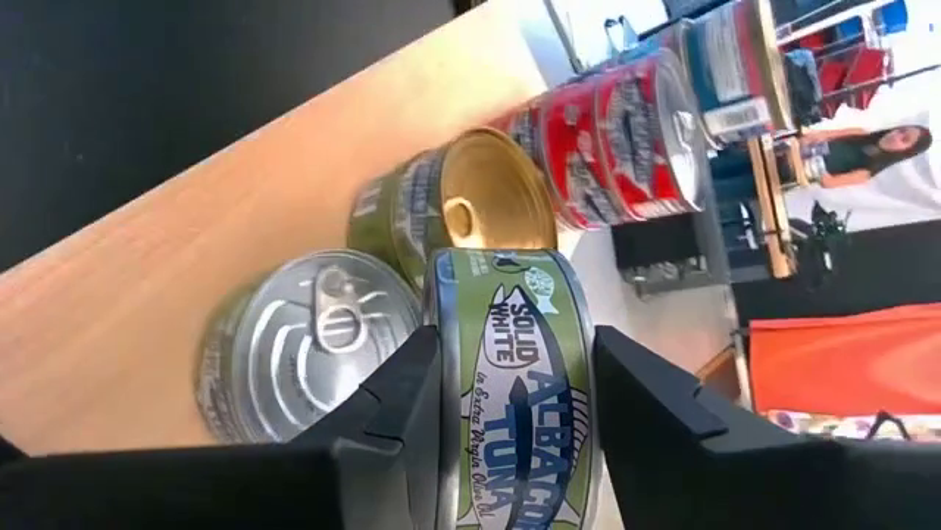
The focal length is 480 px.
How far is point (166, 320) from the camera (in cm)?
16.3
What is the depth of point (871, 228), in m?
3.04
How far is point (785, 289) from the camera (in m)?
3.58
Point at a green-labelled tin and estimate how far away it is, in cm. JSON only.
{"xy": [506, 374], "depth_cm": 9.2}
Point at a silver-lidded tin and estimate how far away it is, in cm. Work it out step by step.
Position in the image: (313, 346)
Endpoints: (206, 417), (392, 270)
Span in the image = √((392 − 206)² + (417 − 270)²) = 237 px
Physical span ≈ 8.5 cm
Depth = focal length × physical span ÷ span in the image = 480 × 8.5 ÷ 237 = 17.2 cm
